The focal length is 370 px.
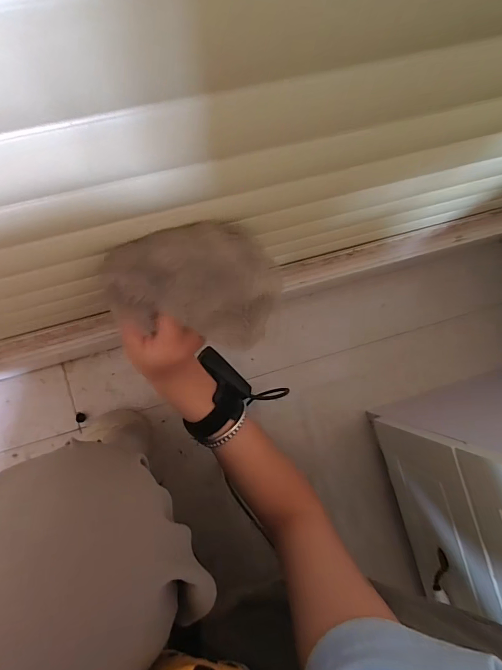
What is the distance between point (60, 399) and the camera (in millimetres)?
563

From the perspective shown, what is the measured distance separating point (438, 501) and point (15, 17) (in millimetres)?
515

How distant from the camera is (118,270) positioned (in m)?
0.219

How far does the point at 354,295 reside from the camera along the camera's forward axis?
63.8cm

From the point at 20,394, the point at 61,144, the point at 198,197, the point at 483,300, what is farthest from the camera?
the point at 483,300

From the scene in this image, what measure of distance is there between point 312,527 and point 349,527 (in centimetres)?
49.9

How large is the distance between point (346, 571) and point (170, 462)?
1.110ft

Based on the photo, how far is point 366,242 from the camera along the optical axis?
42.8 cm

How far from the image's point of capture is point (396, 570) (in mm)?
639

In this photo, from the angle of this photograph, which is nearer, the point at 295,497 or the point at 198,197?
the point at 198,197

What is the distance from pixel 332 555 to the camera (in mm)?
322

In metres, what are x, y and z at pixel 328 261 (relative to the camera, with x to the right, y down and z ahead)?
(0.096, -0.091, 0.449)

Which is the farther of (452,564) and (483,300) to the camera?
(483,300)

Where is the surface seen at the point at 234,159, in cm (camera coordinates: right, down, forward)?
(-0.8, -8.4, 17.5)

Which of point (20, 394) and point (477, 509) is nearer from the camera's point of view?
point (477, 509)

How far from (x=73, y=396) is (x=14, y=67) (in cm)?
54.3

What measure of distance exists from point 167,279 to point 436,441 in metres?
0.339

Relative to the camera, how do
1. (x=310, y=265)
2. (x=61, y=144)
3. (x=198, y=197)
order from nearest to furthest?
(x=61, y=144) < (x=198, y=197) < (x=310, y=265)

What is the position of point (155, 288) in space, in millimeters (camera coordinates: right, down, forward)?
(-59, -28, 225)

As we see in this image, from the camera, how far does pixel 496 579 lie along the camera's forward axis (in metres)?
0.361

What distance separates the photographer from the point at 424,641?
23.0cm

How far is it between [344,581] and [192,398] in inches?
7.83

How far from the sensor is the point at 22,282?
0.261 m
